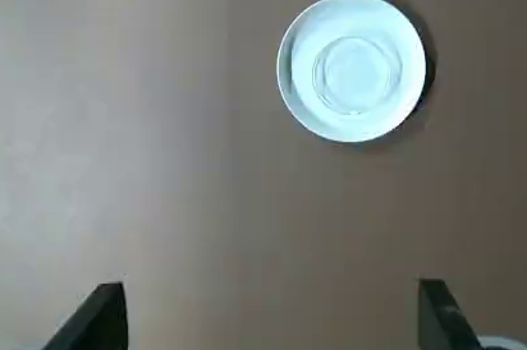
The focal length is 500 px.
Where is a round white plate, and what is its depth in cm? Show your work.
Location: (351, 64)
Endpoints: (298, 15), (403, 120)
Size in pixels = √((403 − 298)² + (120 − 15)²) = 148 px
Real size ≈ 18.6 cm
Depth = focal length × real size ÷ size in pixels = 500 × 18.6 ÷ 148 = 62.8 cm
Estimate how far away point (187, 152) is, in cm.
66.2
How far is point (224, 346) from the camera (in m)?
0.697
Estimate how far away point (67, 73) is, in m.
0.655
